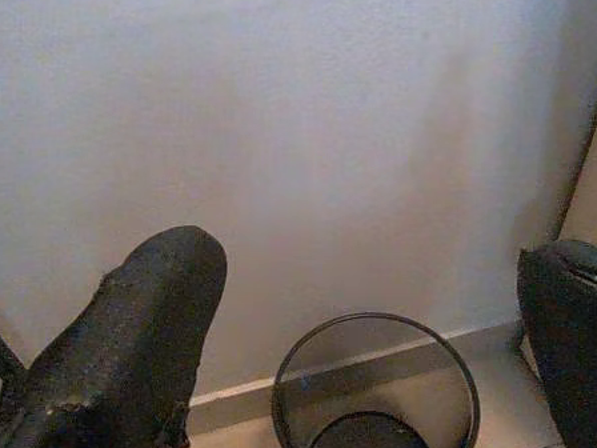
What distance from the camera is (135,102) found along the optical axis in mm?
521

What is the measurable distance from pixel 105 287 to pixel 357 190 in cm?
59.6

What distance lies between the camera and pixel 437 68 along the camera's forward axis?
0.574 m

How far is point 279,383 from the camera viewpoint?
75.6 cm

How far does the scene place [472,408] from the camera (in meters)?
0.685

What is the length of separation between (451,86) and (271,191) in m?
0.236

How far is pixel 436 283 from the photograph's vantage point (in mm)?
847

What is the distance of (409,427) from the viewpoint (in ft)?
2.814

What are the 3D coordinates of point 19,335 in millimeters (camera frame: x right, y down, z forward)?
(-342, 137, 677)

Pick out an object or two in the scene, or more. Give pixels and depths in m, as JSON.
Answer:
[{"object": "bin", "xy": [376, 424], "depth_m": 0.867}]

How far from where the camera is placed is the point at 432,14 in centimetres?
53.1

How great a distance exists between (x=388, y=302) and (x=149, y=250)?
0.790 m

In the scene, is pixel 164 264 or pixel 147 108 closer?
pixel 164 264

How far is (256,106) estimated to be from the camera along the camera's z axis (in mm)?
554

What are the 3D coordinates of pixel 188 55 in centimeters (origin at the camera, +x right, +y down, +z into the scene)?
(-10.1, -15.5, 50.2)

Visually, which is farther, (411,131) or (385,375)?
(385,375)

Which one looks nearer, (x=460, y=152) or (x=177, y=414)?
(x=177, y=414)

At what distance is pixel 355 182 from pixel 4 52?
0.380 metres
